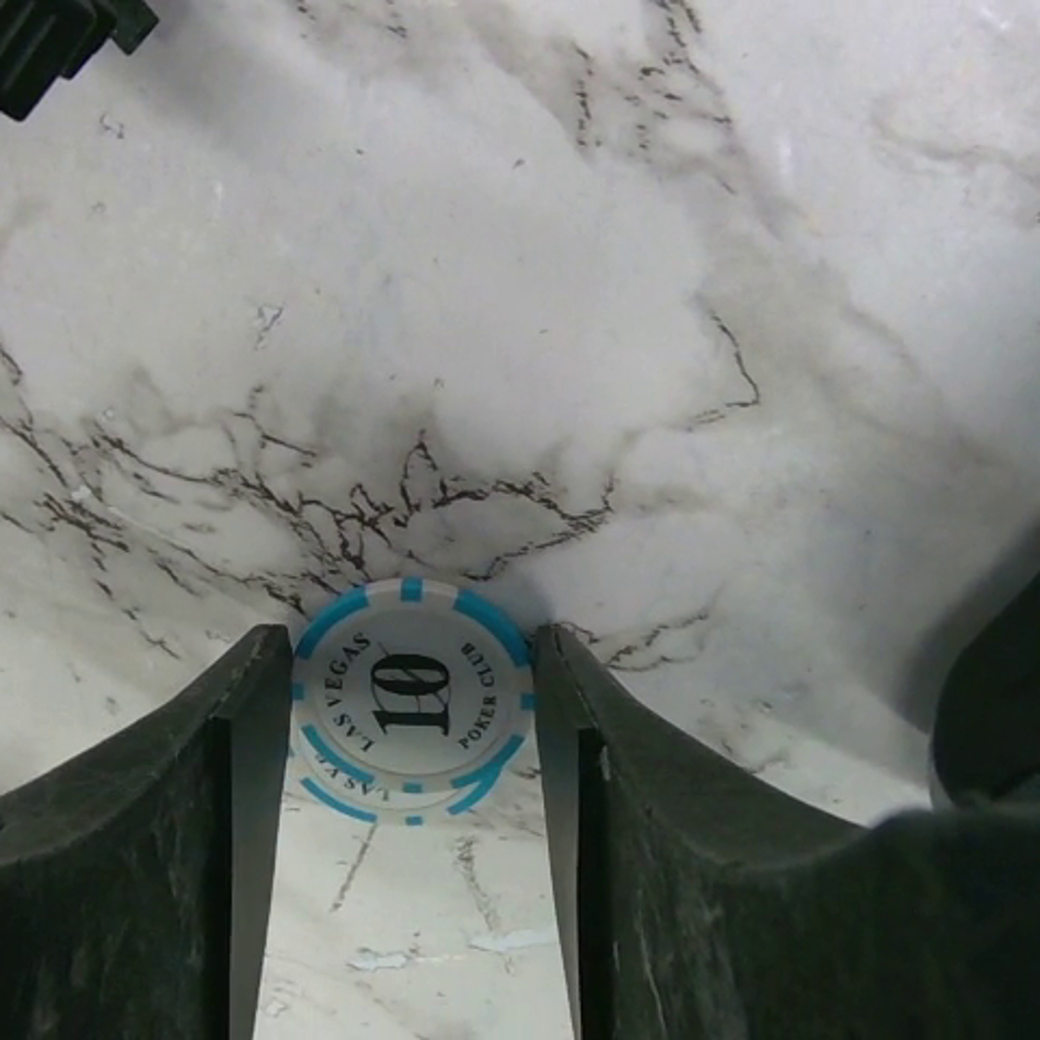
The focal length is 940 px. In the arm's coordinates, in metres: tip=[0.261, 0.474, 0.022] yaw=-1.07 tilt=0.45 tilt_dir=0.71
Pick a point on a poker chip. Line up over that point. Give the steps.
Poker chip: pixel (412, 698)
Going straight down, the gripper lands at: (421, 633)
Offset right in the picture ≈ -0.001 m
Offset up in the picture ≈ -0.013 m
Picture right, in the arm's axes = (cos(yaw), sin(yaw)) = (cos(-1.07), sin(-1.07)) = (0.480, -0.877)
Picture up, in the arm's axes = (-sin(yaw), cos(yaw)) = (0.877, 0.480)
Move = offset right × picture right + offset up × picture up = -0.001 × (0.480, -0.877) + (-0.013) × (0.877, 0.480) = (-0.012, -0.005) m
Goal = tip + move = (0.261, 0.474) + (-0.012, -0.005) = (0.249, 0.469) m
Distance to move = √((-0.012)² + (-0.005)²) = 0.013 m
Lined up before moving (within 0.02 m)? 0.013 < 0.02, so yes
